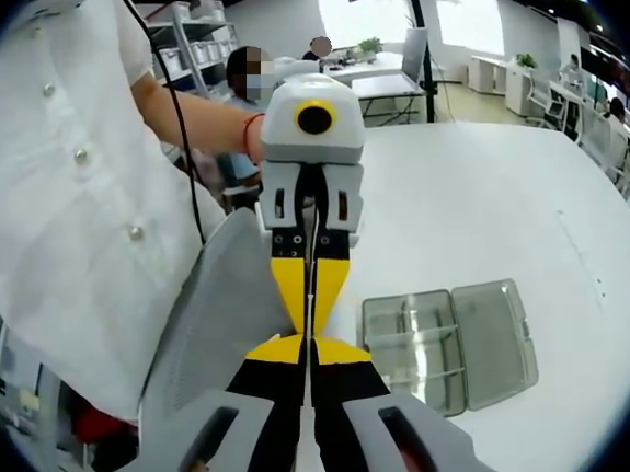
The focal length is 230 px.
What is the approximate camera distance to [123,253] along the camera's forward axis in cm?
13.9

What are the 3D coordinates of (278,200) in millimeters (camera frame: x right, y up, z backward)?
(-26, 25, -163)

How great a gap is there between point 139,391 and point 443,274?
41.3cm

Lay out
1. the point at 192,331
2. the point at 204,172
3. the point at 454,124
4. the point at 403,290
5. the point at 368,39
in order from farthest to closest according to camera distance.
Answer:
the point at 368,39
the point at 204,172
the point at 454,124
the point at 403,290
the point at 192,331

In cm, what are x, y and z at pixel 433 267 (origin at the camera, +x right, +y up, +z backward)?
(18.5, -5.0, -32.7)

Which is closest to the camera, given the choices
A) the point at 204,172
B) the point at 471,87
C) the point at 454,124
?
the point at 454,124

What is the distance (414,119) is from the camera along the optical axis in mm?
2184

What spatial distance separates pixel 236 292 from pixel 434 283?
0.928 feet

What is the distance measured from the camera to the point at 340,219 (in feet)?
0.53

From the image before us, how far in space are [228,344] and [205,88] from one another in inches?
85.48

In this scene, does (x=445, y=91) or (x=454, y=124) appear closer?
(x=454, y=124)

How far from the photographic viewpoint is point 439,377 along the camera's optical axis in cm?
21.9

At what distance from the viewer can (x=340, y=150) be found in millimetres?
161

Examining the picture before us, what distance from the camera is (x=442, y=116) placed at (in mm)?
2304

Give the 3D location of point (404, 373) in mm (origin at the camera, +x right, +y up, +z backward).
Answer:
(113, -172, -236)

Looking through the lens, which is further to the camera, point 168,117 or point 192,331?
point 168,117

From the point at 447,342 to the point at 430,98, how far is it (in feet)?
2.98

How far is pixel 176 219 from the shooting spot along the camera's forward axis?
20.4 centimetres

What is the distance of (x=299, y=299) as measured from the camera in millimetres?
140

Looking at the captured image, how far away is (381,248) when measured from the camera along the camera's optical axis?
0.38 m

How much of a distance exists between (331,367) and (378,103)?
302.3cm

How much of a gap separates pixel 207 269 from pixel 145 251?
9.9 cm

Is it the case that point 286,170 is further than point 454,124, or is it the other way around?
point 454,124
